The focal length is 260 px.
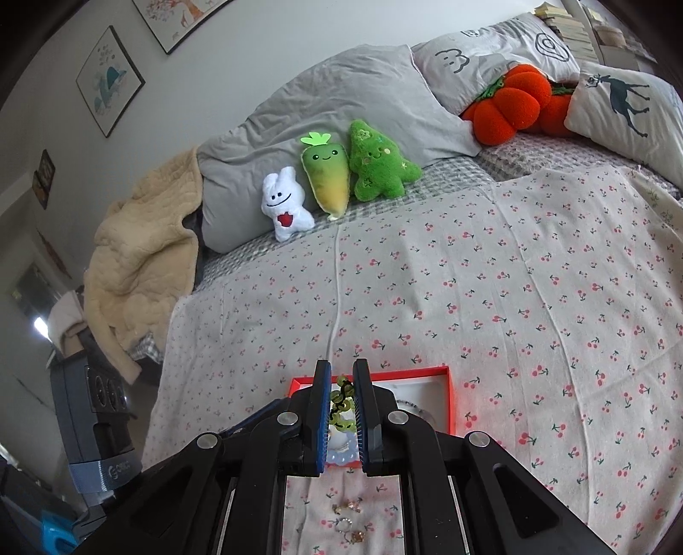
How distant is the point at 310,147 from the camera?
21.69 inches

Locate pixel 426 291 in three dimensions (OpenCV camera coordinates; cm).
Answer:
(11.4, -1.2, 34.7)

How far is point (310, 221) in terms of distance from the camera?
621 millimetres

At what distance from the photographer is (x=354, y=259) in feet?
1.432

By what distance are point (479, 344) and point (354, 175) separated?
1.604ft

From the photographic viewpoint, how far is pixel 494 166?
51.8cm

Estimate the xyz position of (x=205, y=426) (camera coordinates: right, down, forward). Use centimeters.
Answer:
(-23.6, 21.5, 36.8)

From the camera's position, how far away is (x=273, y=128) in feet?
2.189

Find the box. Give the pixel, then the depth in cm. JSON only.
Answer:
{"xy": [446, 396], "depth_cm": 21.7}

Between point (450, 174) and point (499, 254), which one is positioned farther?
point (450, 174)

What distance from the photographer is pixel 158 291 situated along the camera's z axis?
0.790 meters

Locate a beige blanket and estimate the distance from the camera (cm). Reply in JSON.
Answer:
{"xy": [137, 256], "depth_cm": 71.5}

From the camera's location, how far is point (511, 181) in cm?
37.8

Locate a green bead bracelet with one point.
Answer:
(341, 401)

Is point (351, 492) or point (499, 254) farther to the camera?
point (499, 254)

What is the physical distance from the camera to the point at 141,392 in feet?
4.373

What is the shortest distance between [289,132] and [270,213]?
267 mm

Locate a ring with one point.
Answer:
(343,522)

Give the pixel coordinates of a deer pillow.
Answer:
(628, 103)

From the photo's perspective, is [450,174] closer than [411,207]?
No

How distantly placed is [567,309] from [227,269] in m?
0.787

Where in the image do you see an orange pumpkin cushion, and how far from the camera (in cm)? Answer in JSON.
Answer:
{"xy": [507, 106], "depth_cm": 42.7}

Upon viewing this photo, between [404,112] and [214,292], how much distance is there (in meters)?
0.652
